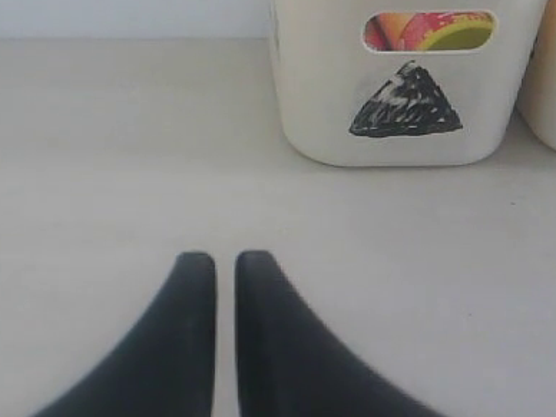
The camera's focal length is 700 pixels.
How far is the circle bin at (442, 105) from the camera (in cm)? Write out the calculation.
Physical size ≈ 16.3 cm
Edges: (274, 23), (539, 23)
Apparent size = 539 − 274 = 265 px
Depth = focal length × physical size / apparent size = 700 × 16.3 / 265 = 43.1 cm
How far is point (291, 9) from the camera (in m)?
0.444
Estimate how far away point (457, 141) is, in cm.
47.3
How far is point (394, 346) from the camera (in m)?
0.353
